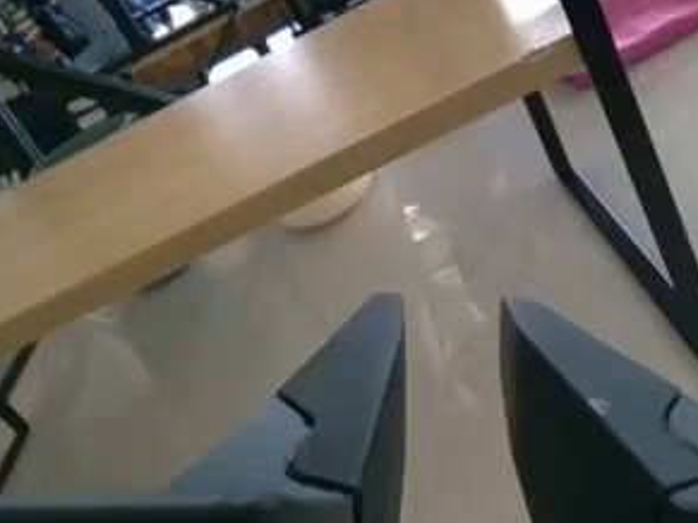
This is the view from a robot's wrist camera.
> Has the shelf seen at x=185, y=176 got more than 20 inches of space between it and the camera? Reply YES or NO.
NO
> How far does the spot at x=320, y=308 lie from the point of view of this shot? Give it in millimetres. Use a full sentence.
The spot at x=320, y=308 sits 481 millimetres from the camera.
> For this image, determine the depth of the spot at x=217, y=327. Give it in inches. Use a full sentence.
The spot at x=217, y=327 lies at roughly 20.7 inches from the camera.
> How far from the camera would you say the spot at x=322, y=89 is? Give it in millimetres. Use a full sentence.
In camera coordinates, the spot at x=322, y=89 has a depth of 313 millimetres.
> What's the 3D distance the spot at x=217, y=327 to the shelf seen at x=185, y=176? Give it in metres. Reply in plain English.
Straight-line distance, the spot at x=217, y=327 to the shelf seen at x=185, y=176: 0.230 metres.
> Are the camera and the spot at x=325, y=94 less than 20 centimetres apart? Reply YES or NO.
NO
